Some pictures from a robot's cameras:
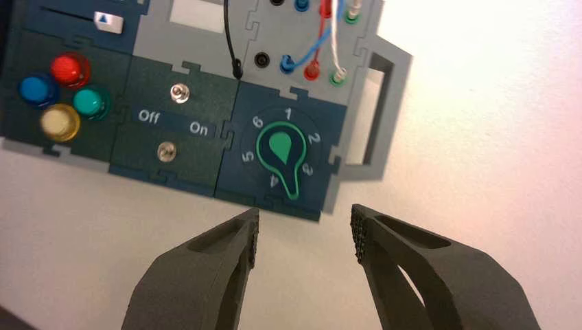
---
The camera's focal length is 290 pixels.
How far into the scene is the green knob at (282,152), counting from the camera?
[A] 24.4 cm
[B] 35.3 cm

[A] 24.4 cm

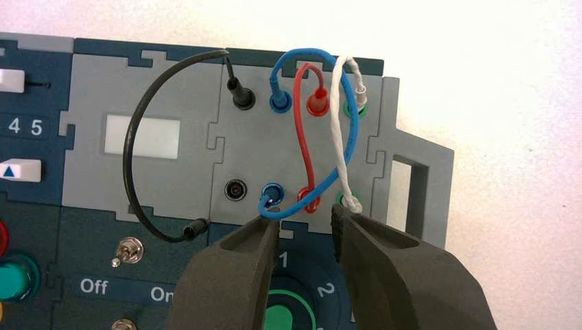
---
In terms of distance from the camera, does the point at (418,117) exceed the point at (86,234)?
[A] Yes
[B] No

[A] Yes

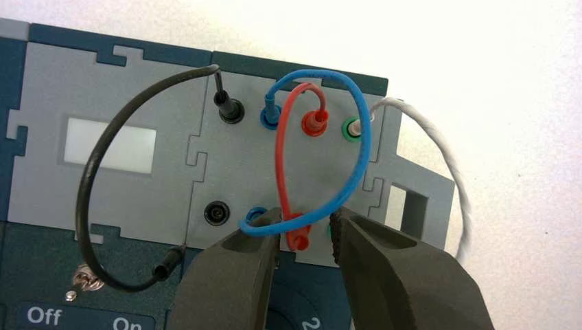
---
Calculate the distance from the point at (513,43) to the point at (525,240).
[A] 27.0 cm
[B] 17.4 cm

[B] 17.4 cm

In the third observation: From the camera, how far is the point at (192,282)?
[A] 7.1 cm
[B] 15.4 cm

[A] 7.1 cm

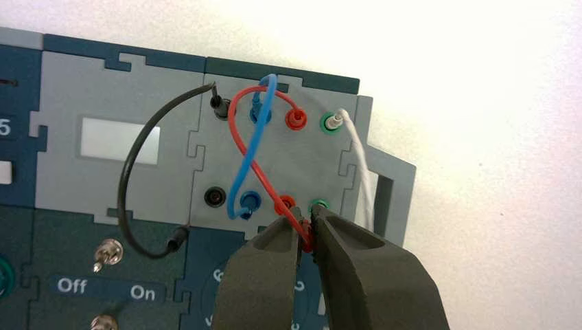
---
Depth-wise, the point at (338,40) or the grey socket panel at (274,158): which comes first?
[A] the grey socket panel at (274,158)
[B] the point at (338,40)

[A] the grey socket panel at (274,158)

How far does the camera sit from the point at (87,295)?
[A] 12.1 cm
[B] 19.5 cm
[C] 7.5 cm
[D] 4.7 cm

[B] 19.5 cm

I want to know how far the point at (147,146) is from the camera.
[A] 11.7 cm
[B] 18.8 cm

[B] 18.8 cm

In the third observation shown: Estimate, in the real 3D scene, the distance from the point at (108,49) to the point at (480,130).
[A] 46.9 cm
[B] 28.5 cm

[B] 28.5 cm

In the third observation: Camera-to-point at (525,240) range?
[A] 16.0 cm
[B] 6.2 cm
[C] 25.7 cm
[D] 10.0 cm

[C] 25.7 cm

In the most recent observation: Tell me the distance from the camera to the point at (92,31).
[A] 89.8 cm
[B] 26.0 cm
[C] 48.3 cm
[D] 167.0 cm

[B] 26.0 cm

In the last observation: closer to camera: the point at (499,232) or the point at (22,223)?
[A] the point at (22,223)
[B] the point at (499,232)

[A] the point at (22,223)

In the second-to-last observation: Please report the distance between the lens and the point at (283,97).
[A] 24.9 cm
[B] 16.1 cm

[B] 16.1 cm

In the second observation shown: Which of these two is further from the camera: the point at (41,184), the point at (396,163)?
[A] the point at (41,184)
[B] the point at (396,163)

[B] the point at (396,163)

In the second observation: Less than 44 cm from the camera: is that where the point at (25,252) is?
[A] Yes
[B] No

[A] Yes

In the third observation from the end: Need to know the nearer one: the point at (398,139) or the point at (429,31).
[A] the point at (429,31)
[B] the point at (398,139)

[B] the point at (398,139)

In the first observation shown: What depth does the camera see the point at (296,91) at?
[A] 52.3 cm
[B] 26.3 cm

[B] 26.3 cm

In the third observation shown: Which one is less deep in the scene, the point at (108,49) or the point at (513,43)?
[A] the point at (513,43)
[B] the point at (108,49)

[B] the point at (108,49)

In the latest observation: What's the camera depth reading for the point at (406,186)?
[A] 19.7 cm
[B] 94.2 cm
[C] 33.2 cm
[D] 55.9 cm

[A] 19.7 cm

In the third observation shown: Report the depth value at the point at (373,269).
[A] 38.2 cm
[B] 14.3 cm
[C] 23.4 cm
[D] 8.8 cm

[D] 8.8 cm

